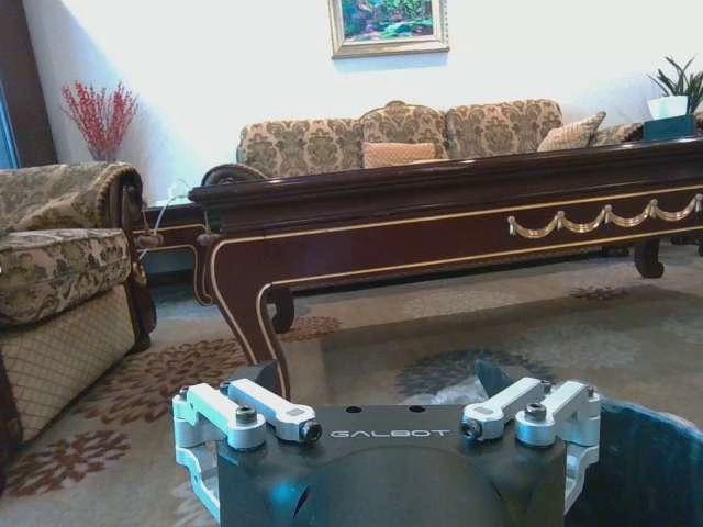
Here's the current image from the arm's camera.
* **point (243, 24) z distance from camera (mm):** 2730
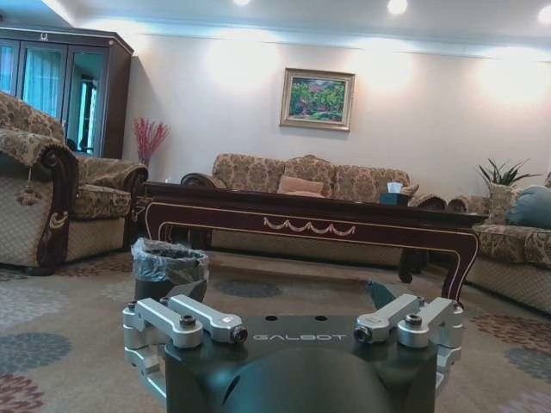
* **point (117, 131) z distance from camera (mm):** 3776
